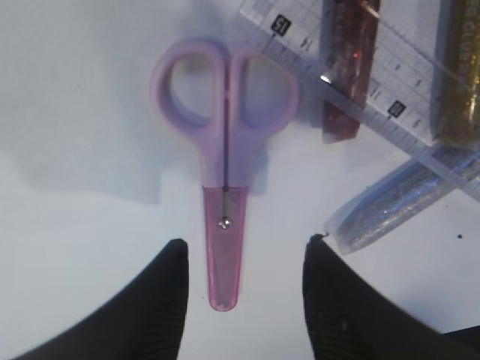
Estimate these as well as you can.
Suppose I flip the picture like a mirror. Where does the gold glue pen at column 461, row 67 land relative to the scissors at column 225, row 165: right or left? left
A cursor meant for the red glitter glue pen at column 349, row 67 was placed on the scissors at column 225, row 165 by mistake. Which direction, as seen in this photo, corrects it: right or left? right
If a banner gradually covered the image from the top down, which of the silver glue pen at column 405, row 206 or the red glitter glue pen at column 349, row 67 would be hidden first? the red glitter glue pen
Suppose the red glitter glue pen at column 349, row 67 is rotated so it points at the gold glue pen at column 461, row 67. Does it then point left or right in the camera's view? right
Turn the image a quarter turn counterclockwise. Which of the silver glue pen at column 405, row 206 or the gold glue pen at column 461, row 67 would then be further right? the silver glue pen
